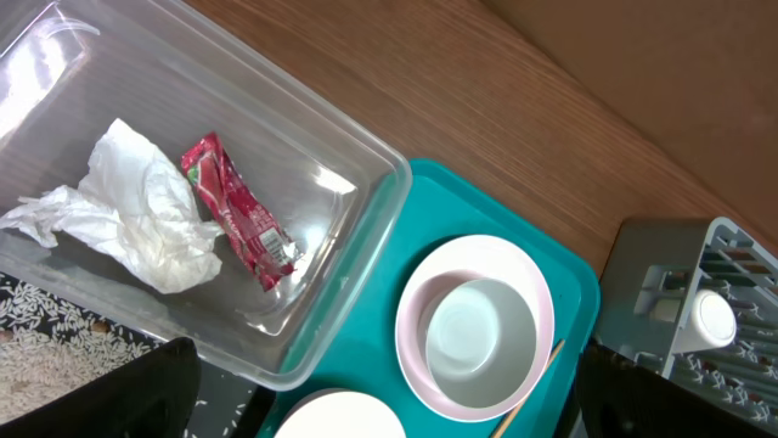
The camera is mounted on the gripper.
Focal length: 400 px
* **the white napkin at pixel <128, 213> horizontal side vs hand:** left
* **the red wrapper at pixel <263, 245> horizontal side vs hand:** left
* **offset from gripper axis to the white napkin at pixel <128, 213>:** left 19 centimeters; down 5 centimeters
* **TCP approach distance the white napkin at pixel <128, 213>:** 19 centimeters
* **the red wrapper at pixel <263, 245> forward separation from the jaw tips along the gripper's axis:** 22 centimeters
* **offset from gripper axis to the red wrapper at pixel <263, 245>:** left 11 centimeters; down 10 centimeters
